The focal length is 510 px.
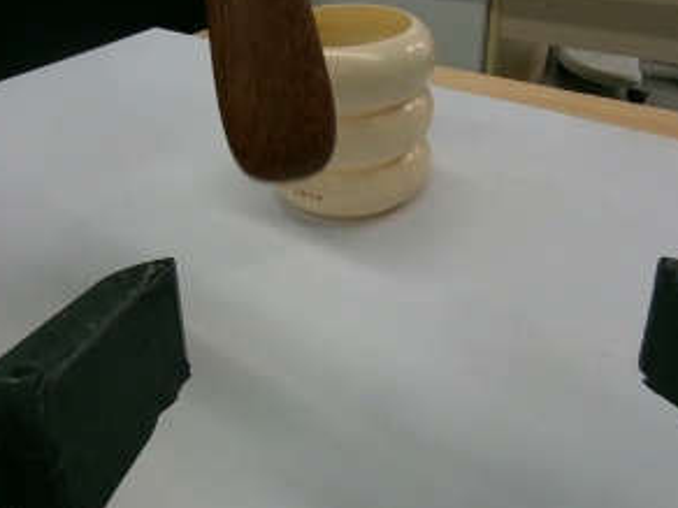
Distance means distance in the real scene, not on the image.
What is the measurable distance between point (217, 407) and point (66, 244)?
0.521ft

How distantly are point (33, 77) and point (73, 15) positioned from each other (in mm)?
448

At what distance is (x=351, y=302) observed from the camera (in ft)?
0.82

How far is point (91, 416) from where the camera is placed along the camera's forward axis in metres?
0.07

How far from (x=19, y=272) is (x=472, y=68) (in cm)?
142.8

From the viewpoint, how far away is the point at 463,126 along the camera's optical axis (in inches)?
15.03

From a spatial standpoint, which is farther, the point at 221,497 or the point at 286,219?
the point at 286,219

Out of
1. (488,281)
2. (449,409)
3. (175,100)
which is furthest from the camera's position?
(175,100)

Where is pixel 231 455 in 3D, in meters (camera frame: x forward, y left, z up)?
(0.194, 0.040, -0.076)

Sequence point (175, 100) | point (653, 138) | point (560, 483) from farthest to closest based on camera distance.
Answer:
point (175, 100) → point (653, 138) → point (560, 483)

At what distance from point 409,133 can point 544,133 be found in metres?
0.15

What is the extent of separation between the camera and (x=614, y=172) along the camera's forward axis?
31.8cm

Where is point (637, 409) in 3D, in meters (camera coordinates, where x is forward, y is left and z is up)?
(0.192, -0.117, -0.061)

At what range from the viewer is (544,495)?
17.1 cm

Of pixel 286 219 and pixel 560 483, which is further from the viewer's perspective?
pixel 286 219

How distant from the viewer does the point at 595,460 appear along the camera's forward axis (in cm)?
17.8

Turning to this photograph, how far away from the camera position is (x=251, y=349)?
0.763 ft

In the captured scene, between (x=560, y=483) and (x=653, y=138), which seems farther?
(x=653, y=138)

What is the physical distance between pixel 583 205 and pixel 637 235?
1.42 inches

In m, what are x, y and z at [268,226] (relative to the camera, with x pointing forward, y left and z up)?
(0.302, 0.041, 0.017)

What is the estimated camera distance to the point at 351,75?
0.783ft

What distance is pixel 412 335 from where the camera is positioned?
23.1cm

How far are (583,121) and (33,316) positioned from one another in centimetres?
38.2
